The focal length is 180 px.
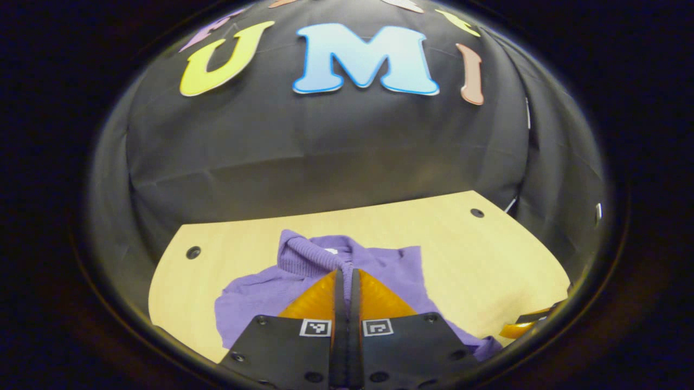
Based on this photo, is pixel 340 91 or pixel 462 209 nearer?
pixel 340 91

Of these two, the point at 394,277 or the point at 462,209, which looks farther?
the point at 462,209

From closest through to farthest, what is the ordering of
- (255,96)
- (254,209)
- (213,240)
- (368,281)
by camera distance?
(368,281) < (255,96) < (213,240) < (254,209)

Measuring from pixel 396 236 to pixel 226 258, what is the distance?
0.45 m

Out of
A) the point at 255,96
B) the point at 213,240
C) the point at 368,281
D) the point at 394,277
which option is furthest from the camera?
the point at 213,240

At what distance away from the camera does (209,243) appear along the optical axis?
383 mm

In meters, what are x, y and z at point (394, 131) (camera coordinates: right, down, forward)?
(0.136, -0.215, 0.438)

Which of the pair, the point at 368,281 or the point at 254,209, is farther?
the point at 254,209

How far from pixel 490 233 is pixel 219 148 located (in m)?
0.88

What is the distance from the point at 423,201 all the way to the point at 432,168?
14.1 centimetres

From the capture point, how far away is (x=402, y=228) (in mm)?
455

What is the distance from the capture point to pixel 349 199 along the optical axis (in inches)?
20.89

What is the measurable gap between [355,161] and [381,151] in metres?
0.08

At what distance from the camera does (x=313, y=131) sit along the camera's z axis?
412mm

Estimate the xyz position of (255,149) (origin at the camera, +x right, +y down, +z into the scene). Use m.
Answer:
(-0.252, -0.155, 0.417)

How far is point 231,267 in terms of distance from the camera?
0.32 metres

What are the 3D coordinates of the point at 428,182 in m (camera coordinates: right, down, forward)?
(0.277, -0.062, 0.539)

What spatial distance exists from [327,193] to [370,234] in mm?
185

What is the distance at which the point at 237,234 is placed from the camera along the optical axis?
1.415ft

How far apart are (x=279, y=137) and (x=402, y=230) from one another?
435mm

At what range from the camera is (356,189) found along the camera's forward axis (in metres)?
0.52

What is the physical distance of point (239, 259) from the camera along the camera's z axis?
347mm

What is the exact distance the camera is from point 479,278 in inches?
10.41
